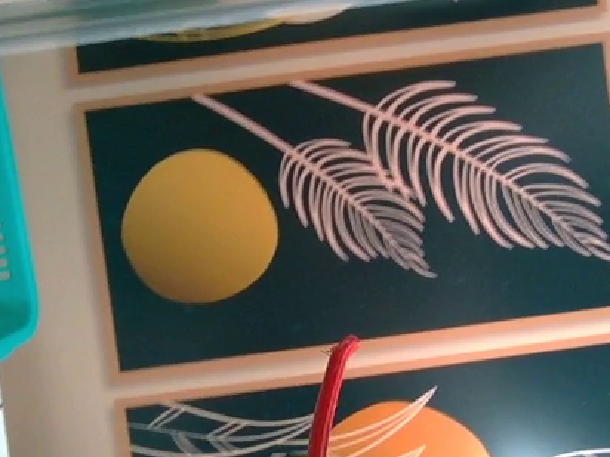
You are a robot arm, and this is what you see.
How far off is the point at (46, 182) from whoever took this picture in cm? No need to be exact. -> 68 cm
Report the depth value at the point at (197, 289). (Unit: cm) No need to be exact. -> 68 cm
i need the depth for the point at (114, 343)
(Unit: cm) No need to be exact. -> 67 cm
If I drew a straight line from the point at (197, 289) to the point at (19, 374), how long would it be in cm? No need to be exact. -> 23 cm
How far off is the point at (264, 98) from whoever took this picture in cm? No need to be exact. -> 69 cm
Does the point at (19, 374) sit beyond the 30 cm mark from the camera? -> yep
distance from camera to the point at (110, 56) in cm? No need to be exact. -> 69 cm
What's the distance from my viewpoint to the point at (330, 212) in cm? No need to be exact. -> 69 cm
